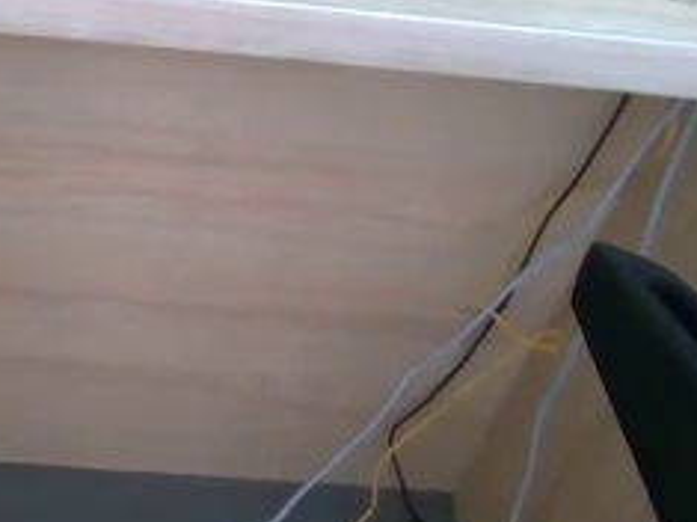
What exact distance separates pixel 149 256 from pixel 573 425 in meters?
0.468

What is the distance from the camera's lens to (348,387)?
3.897 ft

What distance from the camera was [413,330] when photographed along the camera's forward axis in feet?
3.716

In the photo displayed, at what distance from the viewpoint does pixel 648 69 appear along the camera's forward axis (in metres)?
0.297

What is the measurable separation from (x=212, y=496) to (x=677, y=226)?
64.1 cm

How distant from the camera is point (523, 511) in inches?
45.76

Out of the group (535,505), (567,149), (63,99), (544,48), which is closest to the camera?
(544,48)

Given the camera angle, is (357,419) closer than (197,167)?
No

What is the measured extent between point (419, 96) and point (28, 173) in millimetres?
368

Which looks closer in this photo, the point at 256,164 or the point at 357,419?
the point at 256,164

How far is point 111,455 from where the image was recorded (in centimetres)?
123.4

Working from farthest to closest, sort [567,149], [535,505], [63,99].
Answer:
1. [535,505]
2. [567,149]
3. [63,99]

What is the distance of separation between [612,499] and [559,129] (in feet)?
1.161

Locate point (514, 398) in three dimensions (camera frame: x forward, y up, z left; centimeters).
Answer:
(120.9, -16.1, -18.5)

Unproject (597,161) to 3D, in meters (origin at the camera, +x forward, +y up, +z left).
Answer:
(0.987, 0.090, -0.222)

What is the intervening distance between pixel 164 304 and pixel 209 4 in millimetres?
819

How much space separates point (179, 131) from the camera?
909 mm

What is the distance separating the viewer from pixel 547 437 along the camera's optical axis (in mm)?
1125

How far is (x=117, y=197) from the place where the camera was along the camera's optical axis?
948 millimetres

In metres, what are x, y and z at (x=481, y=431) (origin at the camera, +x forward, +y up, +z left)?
(1.264, -0.209, -0.157)

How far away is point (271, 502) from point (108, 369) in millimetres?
300

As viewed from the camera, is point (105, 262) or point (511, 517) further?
point (511, 517)

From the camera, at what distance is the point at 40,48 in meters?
0.830
